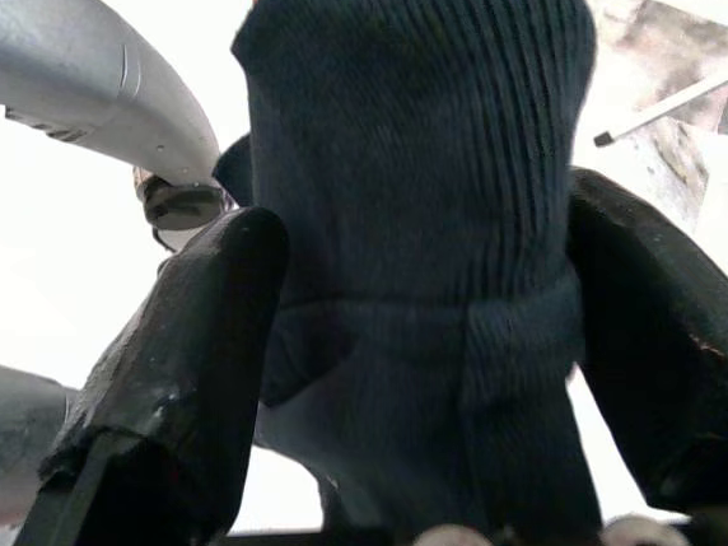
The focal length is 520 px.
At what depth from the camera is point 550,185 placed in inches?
2.58

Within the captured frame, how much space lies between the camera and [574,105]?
6.6 cm

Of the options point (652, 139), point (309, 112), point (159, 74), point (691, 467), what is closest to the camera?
point (691, 467)

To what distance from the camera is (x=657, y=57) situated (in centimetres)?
104.6

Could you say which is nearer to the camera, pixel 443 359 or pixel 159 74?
pixel 443 359

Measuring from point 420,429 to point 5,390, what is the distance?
0.267 metres

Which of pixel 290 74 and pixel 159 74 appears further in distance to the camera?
pixel 159 74

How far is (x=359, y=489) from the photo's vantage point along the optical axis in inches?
4.07

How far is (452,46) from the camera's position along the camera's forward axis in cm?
6.1

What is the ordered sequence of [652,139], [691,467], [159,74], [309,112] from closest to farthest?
[691,467]
[309,112]
[159,74]
[652,139]

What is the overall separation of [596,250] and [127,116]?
12.19 inches

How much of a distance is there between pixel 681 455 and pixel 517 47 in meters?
0.051

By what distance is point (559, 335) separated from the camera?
0.233 feet

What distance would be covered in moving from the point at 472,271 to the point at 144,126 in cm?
31.3

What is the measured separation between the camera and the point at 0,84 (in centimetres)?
25.4

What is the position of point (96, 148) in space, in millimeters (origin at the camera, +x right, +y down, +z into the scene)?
(-173, -81, 328)

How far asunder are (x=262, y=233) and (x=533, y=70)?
4.7 cm

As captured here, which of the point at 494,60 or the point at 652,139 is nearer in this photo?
the point at 494,60

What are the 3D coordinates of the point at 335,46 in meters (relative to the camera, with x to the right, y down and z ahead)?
(-0.004, -0.031, 0.070)

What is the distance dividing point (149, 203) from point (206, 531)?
397 millimetres

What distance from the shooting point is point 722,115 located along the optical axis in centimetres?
103.3

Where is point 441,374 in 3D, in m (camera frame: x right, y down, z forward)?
(0.011, 0.015, 0.075)

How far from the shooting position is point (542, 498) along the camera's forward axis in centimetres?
7.2
